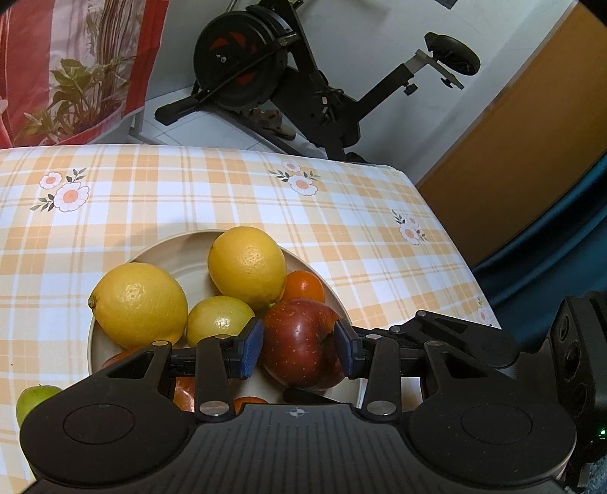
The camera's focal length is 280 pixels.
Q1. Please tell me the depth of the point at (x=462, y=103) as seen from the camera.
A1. 92.6 centimetres

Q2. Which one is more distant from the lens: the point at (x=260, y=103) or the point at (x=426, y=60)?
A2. the point at (x=260, y=103)

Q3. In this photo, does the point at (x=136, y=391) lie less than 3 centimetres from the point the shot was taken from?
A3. no

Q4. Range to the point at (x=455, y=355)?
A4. 8.0 centimetres

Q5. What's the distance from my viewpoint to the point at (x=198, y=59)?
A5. 98.8 centimetres

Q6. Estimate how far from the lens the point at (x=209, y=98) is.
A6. 111.1 centimetres

